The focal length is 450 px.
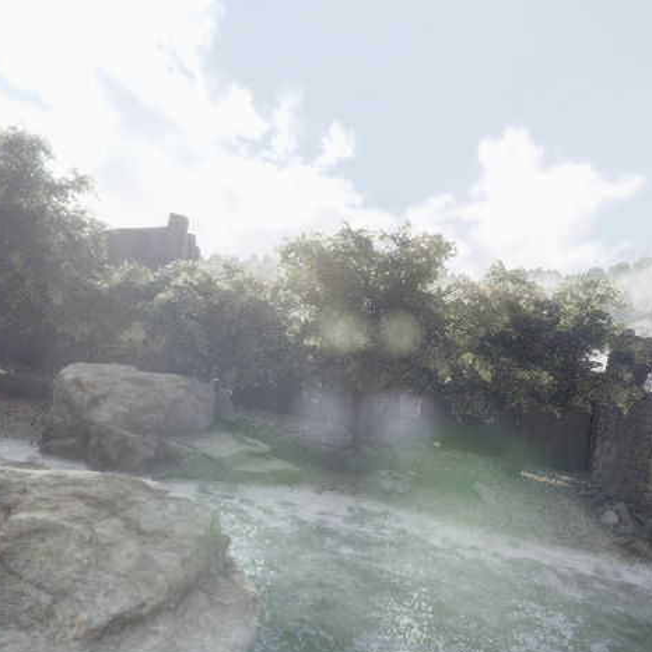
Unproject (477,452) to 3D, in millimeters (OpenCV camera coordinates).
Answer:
(11798, 9882, 32898)

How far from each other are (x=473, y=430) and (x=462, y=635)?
82.6 ft

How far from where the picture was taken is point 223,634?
7887 mm

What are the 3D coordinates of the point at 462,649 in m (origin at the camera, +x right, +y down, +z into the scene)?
(3.51, 8.35, 10.47)

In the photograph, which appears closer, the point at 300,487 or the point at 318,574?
the point at 318,574

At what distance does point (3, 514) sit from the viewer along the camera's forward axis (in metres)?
8.55

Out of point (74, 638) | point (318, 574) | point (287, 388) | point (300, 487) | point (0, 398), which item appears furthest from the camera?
point (287, 388)

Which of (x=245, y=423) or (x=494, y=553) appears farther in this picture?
(x=245, y=423)

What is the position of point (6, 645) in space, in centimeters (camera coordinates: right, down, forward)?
(-493, 499, 697)

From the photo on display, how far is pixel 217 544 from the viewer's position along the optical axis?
30.5ft

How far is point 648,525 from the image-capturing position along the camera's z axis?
767 inches

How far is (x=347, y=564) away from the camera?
13.8m

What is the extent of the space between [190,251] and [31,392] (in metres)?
23.0

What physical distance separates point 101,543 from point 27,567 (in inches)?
44.4

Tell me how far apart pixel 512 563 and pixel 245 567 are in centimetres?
968

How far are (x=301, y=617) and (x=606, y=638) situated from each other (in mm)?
9107

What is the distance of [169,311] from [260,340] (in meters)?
5.28

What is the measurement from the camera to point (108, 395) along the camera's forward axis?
17445 mm

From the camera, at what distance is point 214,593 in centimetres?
865

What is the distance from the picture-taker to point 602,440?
25631 mm

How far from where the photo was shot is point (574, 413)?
3426 cm

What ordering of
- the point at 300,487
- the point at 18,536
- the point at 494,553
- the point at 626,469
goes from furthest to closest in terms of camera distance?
the point at 626,469 > the point at 300,487 > the point at 494,553 > the point at 18,536

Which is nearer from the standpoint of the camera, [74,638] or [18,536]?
[74,638]
